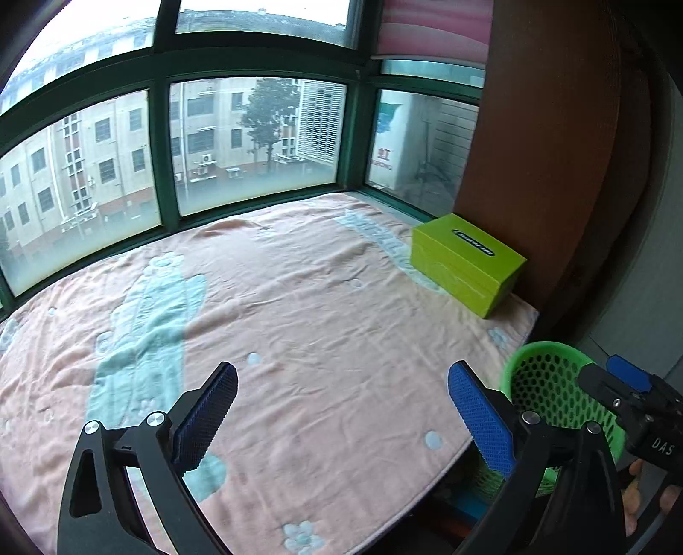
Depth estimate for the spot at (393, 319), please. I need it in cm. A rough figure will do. 42
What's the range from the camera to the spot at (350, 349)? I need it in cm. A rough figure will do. 36
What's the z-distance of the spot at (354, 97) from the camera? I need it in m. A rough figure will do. 0.69
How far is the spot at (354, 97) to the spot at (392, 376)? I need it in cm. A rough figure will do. 83
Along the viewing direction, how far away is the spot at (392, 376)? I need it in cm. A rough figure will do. 33
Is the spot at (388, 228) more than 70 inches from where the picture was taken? No.
